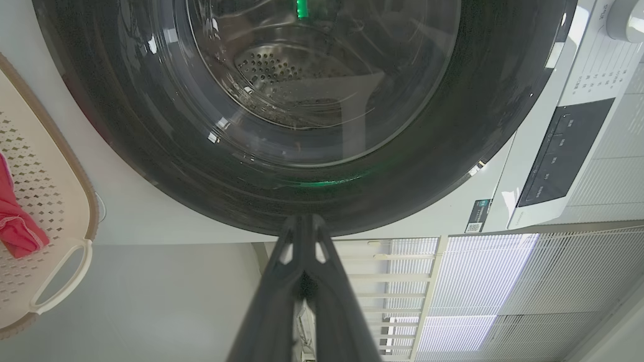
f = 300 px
Along the camera's viewing axis, point (x=498, y=37) is 29.0cm out.
From the viewpoint, point (x=582, y=130) is farther than point (x=166, y=11) by approximately 16.3cm.
The picture puts point (x=417, y=147) at a depth of 37.8cm.
For point (x=237, y=72) versus point (x=516, y=14), closer to the camera is point (x=516, y=14).
The distance from point (x=582, y=130) to point (x=417, y=147) is 30.0cm.
